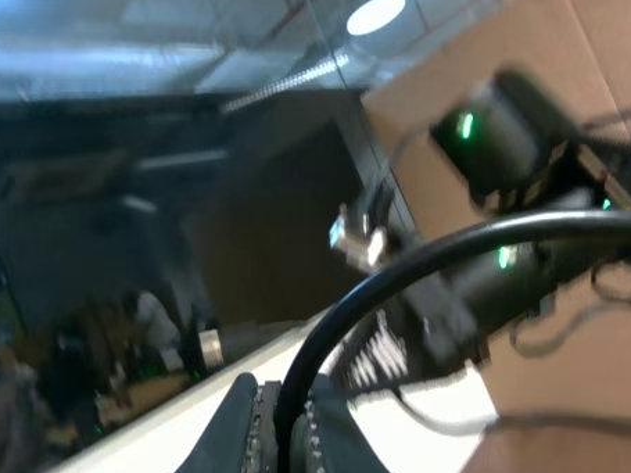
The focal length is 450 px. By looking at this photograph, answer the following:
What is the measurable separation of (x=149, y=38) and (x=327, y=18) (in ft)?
4.140

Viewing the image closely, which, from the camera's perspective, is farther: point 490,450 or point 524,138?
point 490,450

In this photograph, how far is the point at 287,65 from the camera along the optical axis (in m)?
3.131

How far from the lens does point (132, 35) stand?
2.303m

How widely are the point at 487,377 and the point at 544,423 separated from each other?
5.26 inches

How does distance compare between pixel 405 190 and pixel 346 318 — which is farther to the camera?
pixel 405 190

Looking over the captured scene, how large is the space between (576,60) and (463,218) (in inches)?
13.15

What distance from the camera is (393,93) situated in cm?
98.0

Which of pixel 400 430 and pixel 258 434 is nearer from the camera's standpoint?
pixel 258 434

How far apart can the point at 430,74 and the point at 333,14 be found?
2.442 metres

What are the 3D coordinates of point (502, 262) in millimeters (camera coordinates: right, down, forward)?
(105, 15, 262)

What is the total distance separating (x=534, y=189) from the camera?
26.6 centimetres

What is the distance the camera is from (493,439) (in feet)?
3.121

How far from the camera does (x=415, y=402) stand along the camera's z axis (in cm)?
84.4

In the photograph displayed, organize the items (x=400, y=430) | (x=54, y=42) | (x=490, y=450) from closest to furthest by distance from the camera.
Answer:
(x=400, y=430) < (x=490, y=450) < (x=54, y=42)

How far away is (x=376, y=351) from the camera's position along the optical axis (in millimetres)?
281

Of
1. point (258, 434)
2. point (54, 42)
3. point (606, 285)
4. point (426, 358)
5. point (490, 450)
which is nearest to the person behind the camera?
point (258, 434)

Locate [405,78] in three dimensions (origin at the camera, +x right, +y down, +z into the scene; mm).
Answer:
(186, -330, 954)

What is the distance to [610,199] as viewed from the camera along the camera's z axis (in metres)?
0.244

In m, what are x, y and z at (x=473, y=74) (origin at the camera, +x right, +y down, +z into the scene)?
(0.297, -0.307, 0.873)

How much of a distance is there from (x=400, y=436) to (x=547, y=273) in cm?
61.8

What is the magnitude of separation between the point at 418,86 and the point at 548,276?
30.14 inches

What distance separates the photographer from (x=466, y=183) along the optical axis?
11.14 inches
